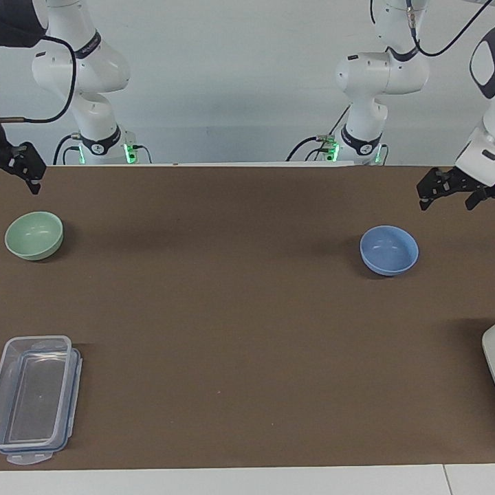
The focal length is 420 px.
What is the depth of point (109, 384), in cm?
87.0
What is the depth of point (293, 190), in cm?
120.3
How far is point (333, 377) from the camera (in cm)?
89.0
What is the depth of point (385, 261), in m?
1.052
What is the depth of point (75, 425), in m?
0.818
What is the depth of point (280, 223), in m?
1.128
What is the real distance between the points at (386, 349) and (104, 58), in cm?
98.1
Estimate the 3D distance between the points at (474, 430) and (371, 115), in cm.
83.7
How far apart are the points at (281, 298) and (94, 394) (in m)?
0.456
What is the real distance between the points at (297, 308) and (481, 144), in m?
0.510
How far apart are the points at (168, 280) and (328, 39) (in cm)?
116.1
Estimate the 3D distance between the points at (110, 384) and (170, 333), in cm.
16.1
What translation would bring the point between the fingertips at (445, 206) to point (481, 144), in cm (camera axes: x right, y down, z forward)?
-4.1, -7.4, -18.9
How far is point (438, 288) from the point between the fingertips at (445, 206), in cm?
28.0
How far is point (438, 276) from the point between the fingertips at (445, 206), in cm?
28.0
